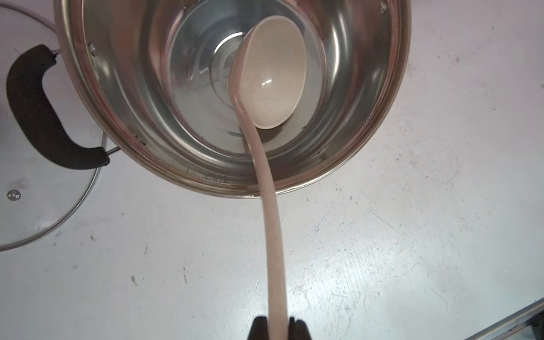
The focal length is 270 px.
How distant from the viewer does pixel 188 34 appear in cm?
31.7

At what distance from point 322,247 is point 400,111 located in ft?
0.619

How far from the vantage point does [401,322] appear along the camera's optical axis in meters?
0.332

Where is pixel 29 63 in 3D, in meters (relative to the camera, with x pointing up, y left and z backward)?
(0.067, 0.163, -0.191)

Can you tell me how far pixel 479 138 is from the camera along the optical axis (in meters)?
0.346

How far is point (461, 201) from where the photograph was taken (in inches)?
13.46

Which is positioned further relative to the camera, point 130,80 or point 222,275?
point 222,275

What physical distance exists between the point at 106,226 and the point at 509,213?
1.655 ft

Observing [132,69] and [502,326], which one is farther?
[502,326]

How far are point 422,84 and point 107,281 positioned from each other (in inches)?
17.34

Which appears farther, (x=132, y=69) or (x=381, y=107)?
(x=132, y=69)

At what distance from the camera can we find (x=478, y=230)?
34.2 cm

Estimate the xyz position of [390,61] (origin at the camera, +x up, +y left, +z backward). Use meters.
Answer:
(0.085, -0.100, -0.227)

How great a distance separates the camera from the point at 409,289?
1.094ft

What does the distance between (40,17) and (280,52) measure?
0.270 m

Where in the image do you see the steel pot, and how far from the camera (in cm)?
(361, 72), 27.0 cm

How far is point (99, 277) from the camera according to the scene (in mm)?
305

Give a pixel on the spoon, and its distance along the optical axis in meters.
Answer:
(278,81), 0.252 meters

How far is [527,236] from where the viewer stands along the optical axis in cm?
34.5
